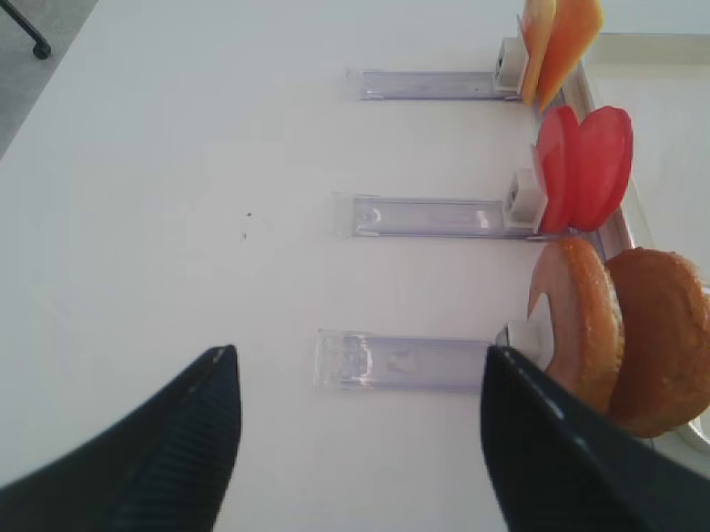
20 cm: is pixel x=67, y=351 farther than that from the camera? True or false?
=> true
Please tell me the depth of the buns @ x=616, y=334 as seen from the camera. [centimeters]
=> 23.6
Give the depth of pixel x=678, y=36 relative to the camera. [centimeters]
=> 47.8
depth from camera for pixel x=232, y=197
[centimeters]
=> 41.4
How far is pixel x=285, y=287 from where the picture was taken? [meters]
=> 0.366
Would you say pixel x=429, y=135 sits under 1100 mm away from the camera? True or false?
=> true
